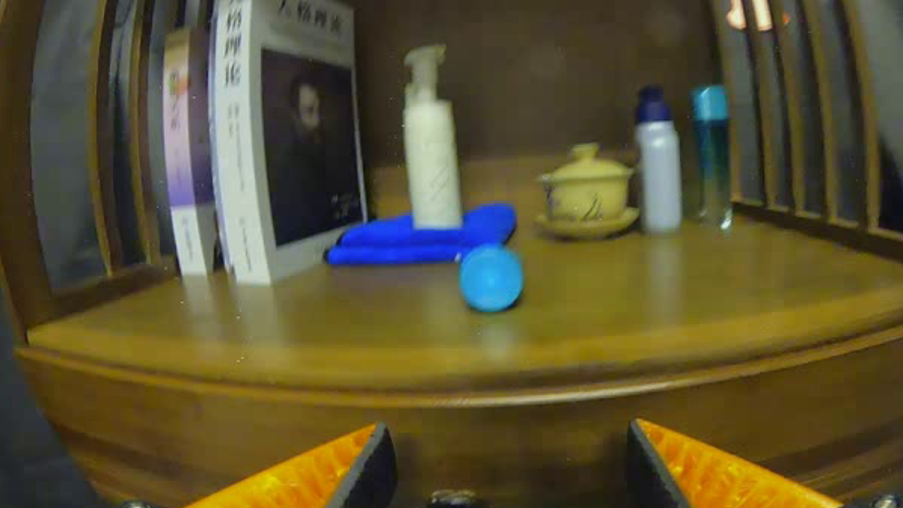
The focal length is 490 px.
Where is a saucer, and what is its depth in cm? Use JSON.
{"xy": [564, 228], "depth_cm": 39.2}
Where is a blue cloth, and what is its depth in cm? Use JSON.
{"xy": [383, 243], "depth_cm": 36.9}
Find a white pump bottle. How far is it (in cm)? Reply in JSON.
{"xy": [430, 115], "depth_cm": 39.8}
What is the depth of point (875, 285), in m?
0.21
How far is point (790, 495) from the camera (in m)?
0.08
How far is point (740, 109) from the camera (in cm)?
43.6
